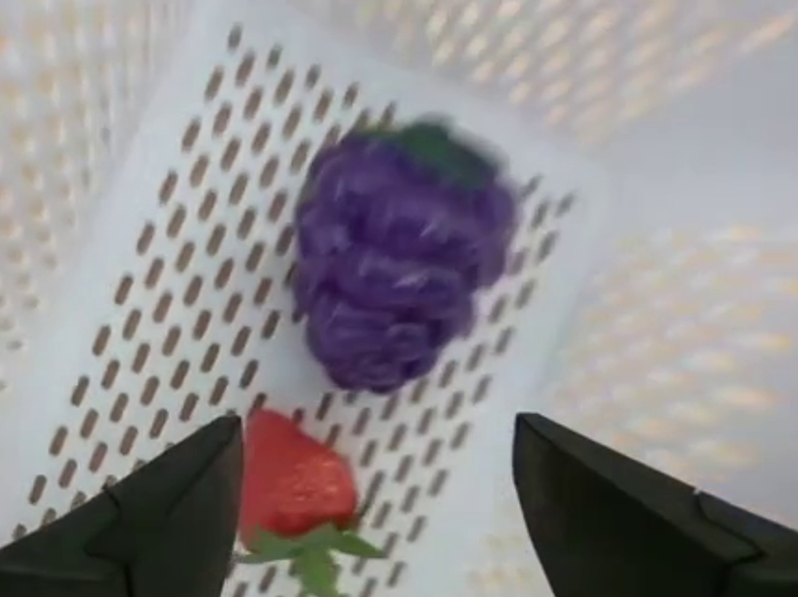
(1) Is 2 cm more than the distance from the fingertips to the red strawberry @ (301, 497)?
Solution: No.
